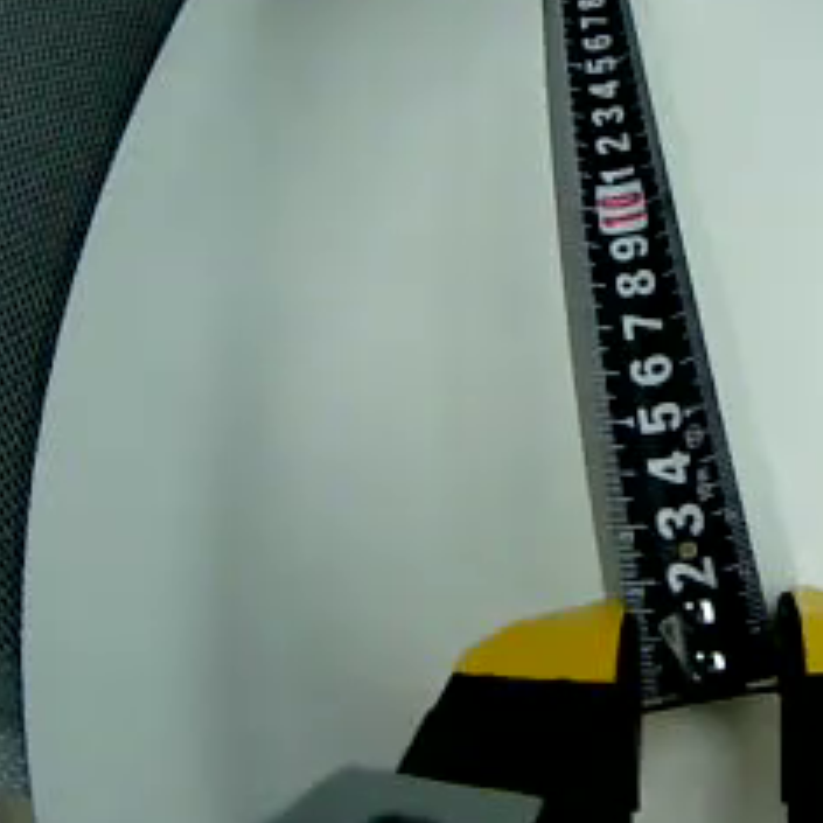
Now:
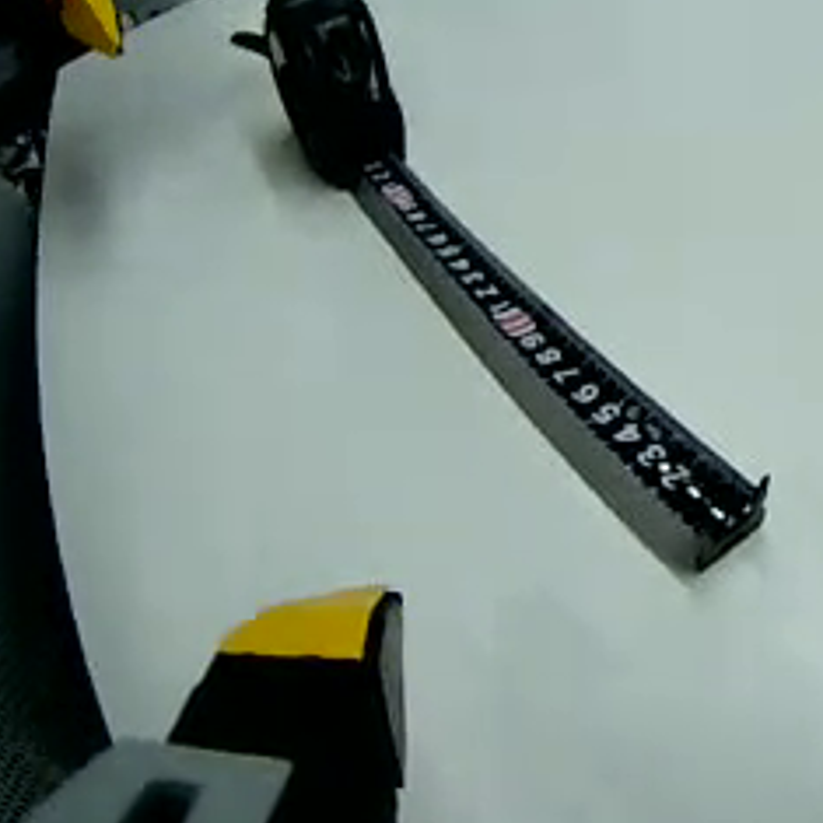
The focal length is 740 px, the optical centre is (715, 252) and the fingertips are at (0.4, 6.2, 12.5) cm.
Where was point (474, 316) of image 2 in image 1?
[571, 176]
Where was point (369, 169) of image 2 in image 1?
out of view
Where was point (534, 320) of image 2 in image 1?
[641, 210]
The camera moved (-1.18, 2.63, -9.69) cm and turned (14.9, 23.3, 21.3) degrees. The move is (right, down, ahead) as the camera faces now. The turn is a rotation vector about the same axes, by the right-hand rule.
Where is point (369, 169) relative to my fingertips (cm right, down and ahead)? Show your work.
Match in image 1: out of view, so can't triangulate
Depth ≈ 30.9 cm
Right of the camera ≈ -15.7 cm
Down from the camera ≈ -3.7 cm
Offset = (right, down, depth) − fingertips = (-15.7, -3.7, 30.9) − (0.4, 6.2, 12.5) = (-16.1, -9.9, 18.4) cm
Between the fingers? no
